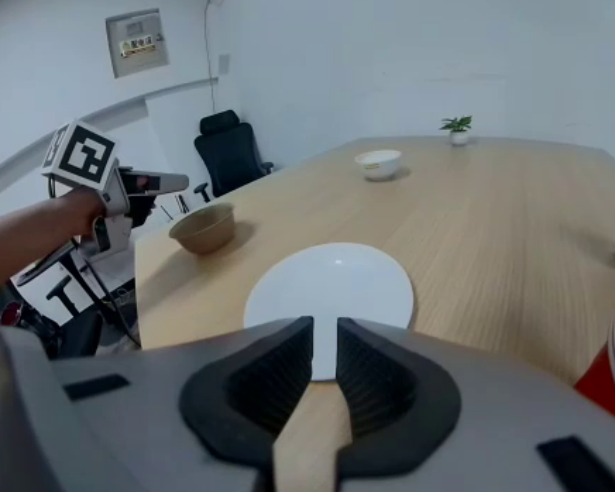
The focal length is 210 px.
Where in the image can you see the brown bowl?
(206, 229)

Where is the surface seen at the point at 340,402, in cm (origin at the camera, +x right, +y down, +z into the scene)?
(2.0, 10.6, 12.9)

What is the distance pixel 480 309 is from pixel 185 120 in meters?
2.174

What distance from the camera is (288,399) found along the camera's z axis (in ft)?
0.297

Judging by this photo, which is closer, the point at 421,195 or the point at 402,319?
the point at 402,319

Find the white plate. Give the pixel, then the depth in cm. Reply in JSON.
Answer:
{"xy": [332, 288], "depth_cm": 20.9}

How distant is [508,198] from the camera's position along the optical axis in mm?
244

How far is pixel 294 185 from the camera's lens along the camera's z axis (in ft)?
1.740

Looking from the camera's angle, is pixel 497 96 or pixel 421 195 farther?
pixel 497 96

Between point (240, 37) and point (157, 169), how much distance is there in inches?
50.82

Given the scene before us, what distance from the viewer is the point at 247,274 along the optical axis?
0.272m

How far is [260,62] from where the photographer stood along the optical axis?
46.19 inches

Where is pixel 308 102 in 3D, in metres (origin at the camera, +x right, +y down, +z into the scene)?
(-0.009, -0.856, 1.097)

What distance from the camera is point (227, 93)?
5.241 feet

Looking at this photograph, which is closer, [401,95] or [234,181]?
[401,95]

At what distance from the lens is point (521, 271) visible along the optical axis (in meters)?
0.151

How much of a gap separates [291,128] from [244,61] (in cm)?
73.4

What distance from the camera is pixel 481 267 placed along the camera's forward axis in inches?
6.85

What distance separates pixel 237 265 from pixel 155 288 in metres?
0.141
